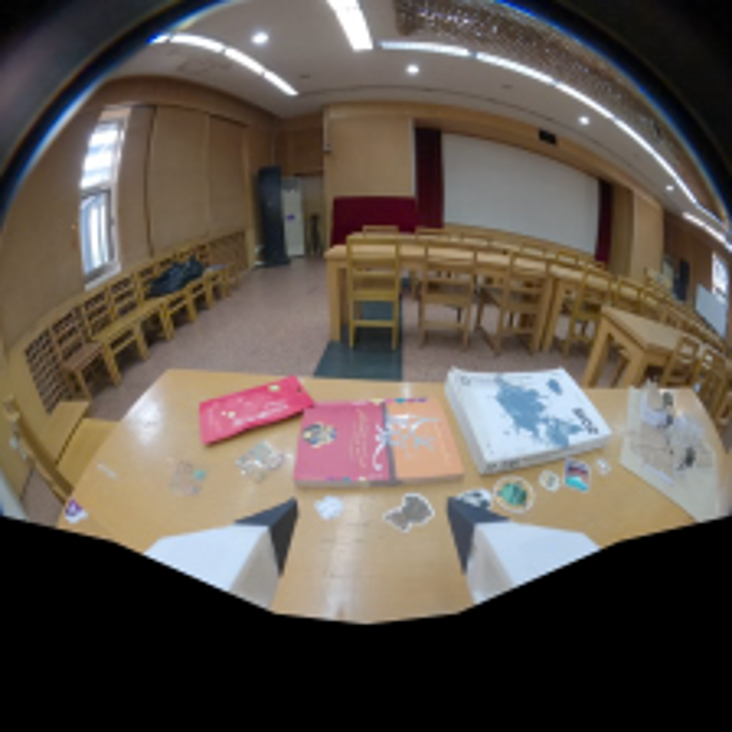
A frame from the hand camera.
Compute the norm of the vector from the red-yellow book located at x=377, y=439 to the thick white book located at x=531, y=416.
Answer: 26.7 centimetres
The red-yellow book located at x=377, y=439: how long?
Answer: 23.5 centimetres
